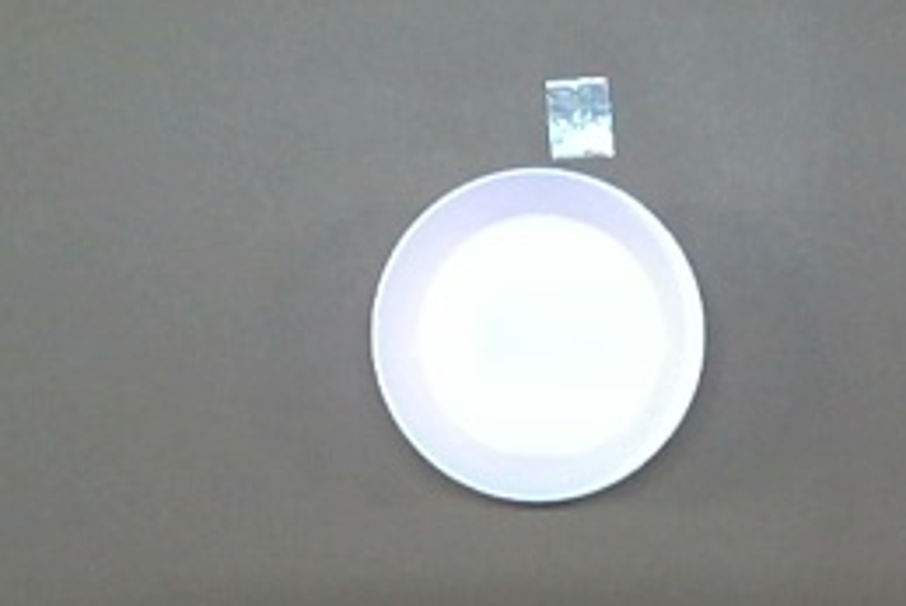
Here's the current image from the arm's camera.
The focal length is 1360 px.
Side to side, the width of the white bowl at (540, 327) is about 0.125 meters.
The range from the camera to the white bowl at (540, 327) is 0.524 meters.
